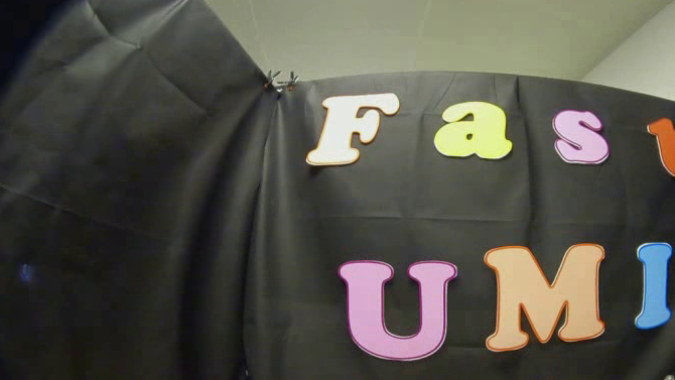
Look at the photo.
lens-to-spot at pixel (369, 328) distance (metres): 0.747
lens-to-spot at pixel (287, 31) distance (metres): 2.106
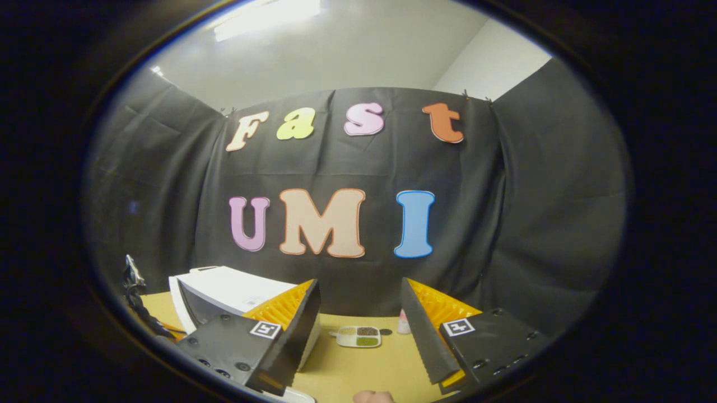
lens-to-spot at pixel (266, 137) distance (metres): 0.850
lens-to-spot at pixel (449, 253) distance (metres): 0.658
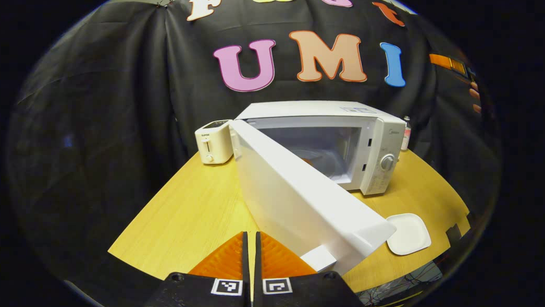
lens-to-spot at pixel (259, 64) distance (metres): 0.660
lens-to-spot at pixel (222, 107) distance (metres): 0.784
